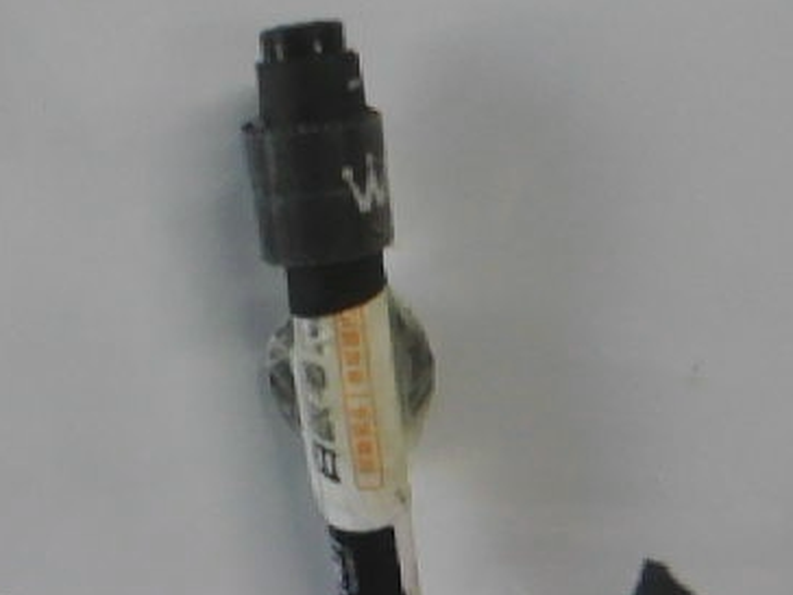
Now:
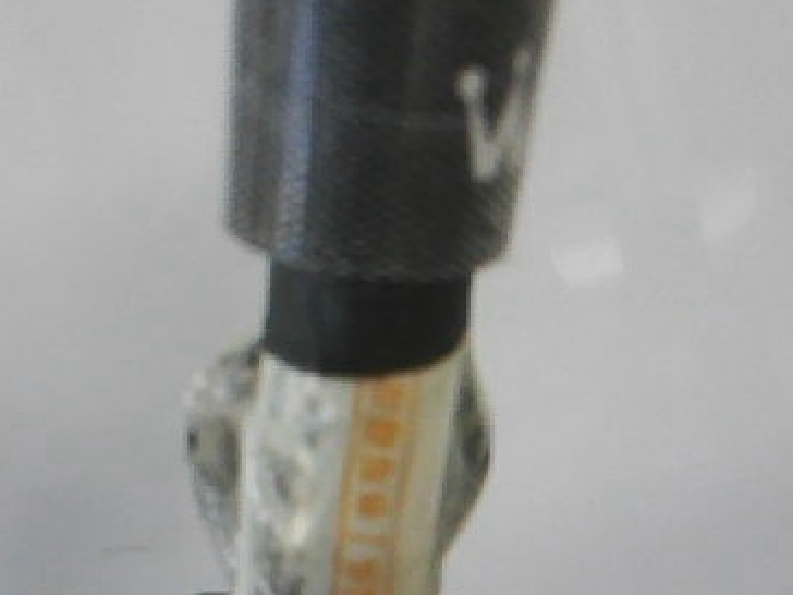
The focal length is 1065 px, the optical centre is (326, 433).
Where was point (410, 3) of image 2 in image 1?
on the gripper
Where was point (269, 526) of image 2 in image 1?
moved
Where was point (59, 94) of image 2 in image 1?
[667, 239]
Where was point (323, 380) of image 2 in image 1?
moved
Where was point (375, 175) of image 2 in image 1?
moved
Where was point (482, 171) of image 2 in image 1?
on the gripper
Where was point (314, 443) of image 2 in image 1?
moved
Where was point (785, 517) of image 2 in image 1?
out of view
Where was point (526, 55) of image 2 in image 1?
on the gripper
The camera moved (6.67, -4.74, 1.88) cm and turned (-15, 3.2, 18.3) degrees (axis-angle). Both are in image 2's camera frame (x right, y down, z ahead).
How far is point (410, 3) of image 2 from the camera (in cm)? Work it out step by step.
Same point in image 1: it moves with the camera, so can't triangulate
Estimated depth ~ 6.2 cm
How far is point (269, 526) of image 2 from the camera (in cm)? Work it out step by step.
Same point in image 1: it moved, so can't triangulate
Estimated depth ~ 8.6 cm
